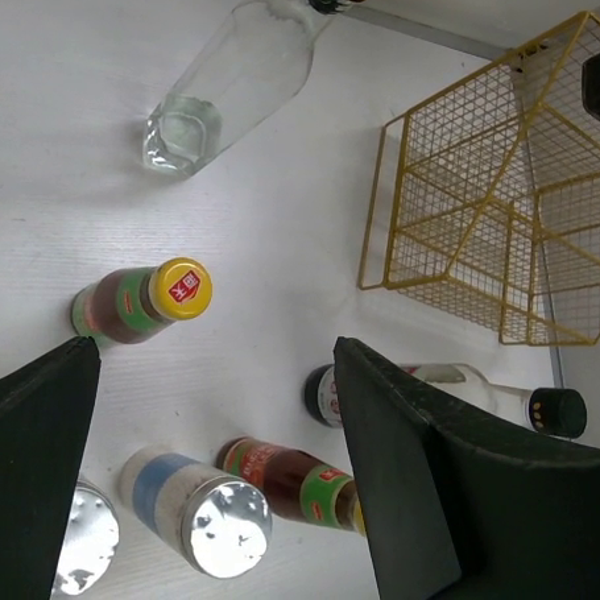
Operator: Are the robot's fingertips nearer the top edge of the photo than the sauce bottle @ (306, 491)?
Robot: Yes.
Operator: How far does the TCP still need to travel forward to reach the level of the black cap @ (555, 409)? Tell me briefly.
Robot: Something like 61 millimeters.
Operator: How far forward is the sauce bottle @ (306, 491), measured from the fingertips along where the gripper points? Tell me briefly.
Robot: About 36 millimeters, forward only.
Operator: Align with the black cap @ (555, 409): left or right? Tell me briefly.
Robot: The answer is right.
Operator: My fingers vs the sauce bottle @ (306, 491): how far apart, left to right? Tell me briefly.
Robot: 55 millimeters to the right, roughly.
